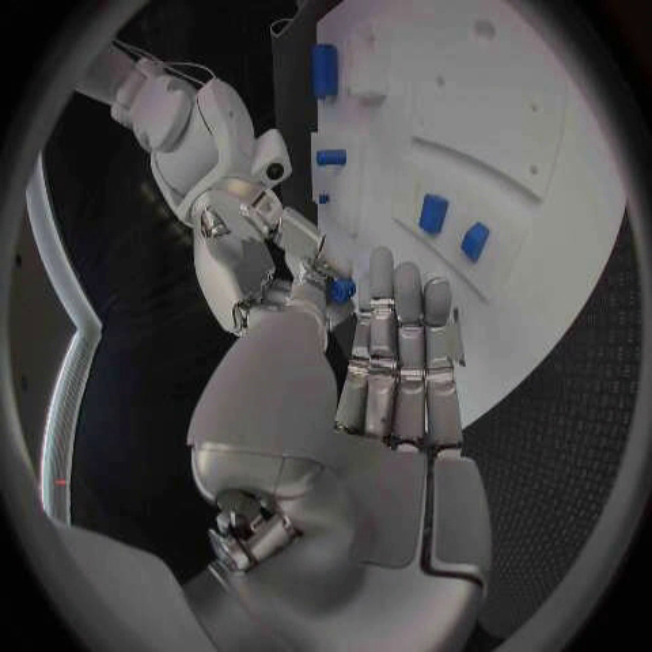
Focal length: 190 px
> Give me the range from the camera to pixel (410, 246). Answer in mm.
166 mm
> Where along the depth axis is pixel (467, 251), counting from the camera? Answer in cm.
9.2 cm
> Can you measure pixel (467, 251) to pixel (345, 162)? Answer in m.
0.181 m
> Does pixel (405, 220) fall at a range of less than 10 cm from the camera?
No
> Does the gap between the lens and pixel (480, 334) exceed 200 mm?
No
